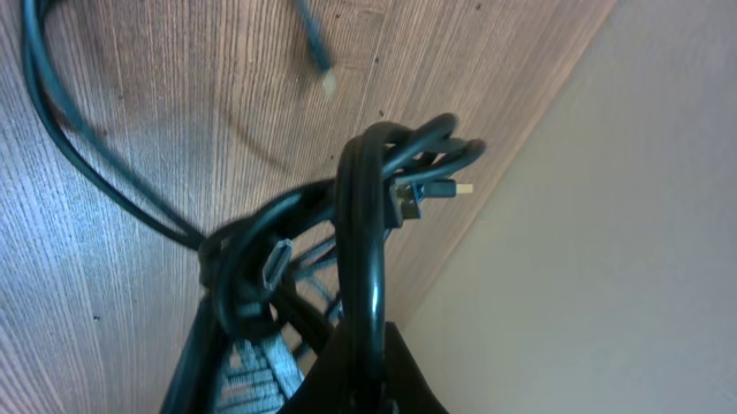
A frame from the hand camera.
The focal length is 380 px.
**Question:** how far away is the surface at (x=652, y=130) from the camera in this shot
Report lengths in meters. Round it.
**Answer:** Approximately 0.37m.

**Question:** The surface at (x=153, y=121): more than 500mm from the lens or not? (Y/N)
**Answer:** N.

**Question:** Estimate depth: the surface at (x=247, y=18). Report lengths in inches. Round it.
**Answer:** Approximately 8in.

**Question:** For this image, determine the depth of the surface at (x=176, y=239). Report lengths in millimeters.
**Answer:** Approximately 268mm.

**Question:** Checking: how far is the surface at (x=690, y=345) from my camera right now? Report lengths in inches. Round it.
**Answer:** Approximately 15in.

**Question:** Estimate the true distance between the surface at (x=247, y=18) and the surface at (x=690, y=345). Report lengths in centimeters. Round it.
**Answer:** Approximately 49cm.

